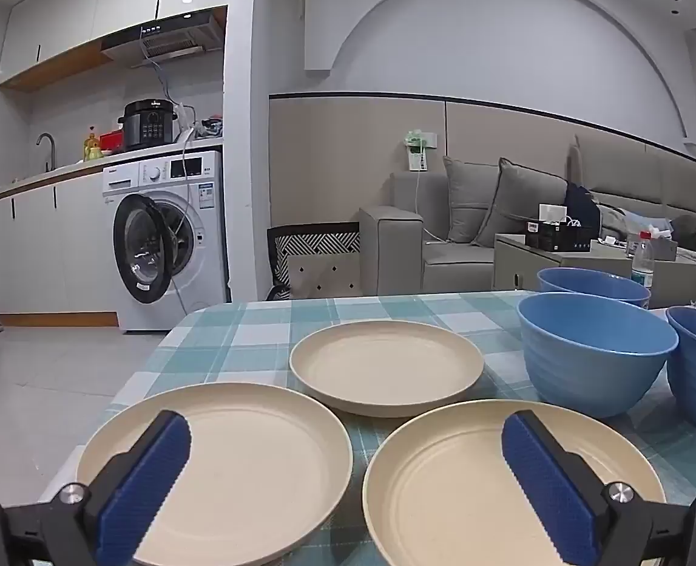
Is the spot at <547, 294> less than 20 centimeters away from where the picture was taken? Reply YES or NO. NO.
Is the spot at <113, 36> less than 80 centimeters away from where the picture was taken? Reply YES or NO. NO.
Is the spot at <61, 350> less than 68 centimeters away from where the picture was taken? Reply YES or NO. NO.
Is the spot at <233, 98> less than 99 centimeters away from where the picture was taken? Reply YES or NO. NO.
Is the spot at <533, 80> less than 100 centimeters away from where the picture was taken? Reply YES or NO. NO.
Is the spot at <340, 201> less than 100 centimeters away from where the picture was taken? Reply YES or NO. NO.
